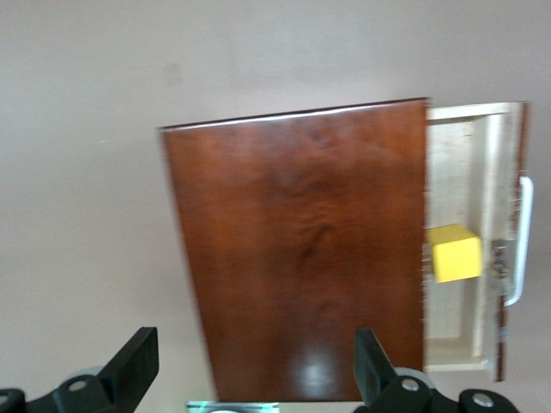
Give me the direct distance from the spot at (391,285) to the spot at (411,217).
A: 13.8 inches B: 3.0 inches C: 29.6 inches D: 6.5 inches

B

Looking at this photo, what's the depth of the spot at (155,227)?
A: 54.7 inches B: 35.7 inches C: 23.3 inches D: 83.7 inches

C

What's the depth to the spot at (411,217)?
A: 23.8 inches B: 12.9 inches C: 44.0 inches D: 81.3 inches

B

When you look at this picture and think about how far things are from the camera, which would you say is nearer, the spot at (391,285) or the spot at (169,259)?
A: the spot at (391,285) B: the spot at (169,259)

A

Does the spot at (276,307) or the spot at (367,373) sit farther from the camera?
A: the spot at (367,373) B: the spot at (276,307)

B

